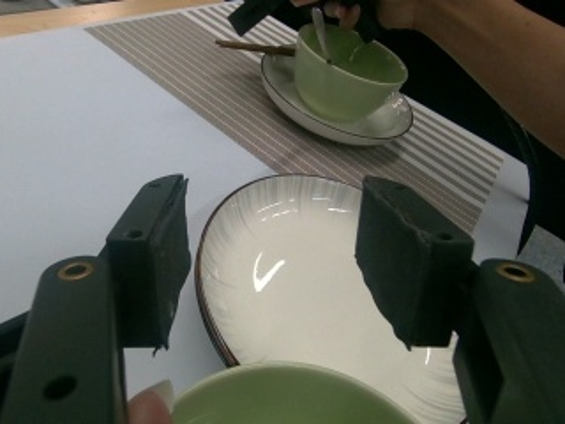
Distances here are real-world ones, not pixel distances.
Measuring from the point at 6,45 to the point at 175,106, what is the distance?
0.569 feet

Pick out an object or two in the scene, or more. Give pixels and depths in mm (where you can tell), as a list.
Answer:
- saucer (368, 133): 419 mm
- spoon (320, 27): 390 mm
- green cup (348, 71)
- white plate (290, 292): 250 mm
- green bowl (290, 398): 134 mm

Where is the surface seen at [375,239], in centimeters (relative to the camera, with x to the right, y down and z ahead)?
(2.3, 0.7, 10.0)

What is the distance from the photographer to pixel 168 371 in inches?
7.88

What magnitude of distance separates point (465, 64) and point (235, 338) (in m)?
0.318

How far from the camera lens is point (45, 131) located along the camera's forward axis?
28.4 centimetres

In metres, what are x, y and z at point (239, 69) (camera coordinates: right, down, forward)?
(-0.052, -0.169, 0.451)

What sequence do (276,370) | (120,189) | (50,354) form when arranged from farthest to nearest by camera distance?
(120,189) → (276,370) → (50,354)

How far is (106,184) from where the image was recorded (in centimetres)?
27.0

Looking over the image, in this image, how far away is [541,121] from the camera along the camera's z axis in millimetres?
340

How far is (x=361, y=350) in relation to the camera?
23.8 cm

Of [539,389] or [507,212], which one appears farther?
[507,212]

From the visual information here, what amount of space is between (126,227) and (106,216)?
19.3 cm

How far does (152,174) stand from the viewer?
0.293m

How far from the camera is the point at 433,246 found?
0.078 metres

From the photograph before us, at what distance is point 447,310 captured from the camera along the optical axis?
83 mm

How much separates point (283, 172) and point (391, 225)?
26.0 cm

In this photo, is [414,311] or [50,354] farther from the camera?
[414,311]
